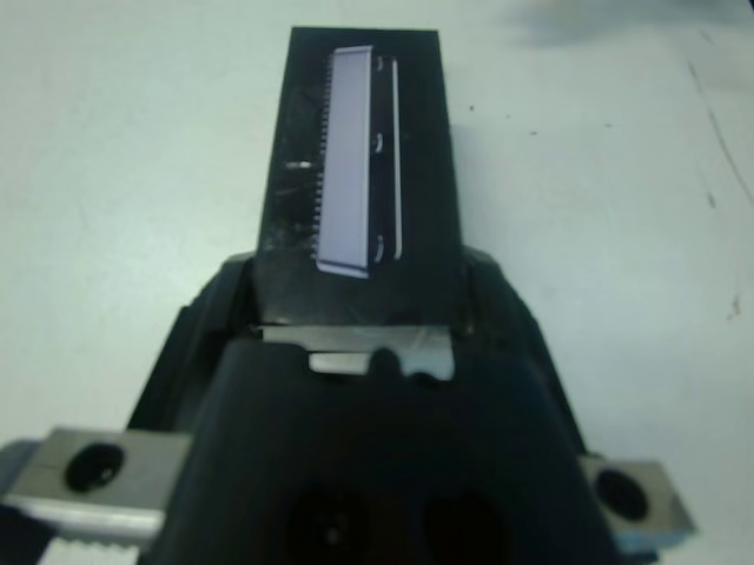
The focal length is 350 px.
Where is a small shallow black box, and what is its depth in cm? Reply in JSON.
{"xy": [359, 246], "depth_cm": 9.4}
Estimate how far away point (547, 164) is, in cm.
16.5
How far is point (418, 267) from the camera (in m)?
0.09
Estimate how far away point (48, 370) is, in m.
0.15
